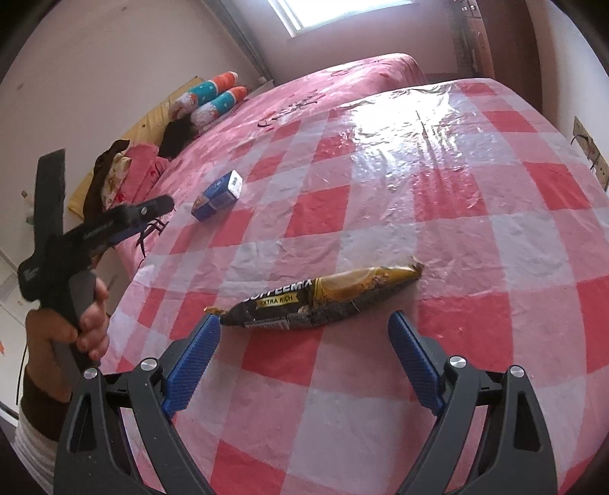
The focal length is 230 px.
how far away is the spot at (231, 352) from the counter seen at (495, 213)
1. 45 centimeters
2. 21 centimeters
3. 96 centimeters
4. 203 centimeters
2. 21 centimeters
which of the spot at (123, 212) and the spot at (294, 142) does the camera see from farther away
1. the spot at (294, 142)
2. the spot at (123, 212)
1. the spot at (294, 142)
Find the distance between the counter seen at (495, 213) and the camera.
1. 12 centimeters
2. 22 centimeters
1. 12 centimeters
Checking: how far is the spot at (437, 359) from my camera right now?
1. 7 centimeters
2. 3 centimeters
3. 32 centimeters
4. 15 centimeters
1. 7 centimeters
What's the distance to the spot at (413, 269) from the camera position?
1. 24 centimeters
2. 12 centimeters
2. 12 centimeters
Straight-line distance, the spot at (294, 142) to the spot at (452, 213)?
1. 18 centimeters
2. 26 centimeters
2. 26 centimeters
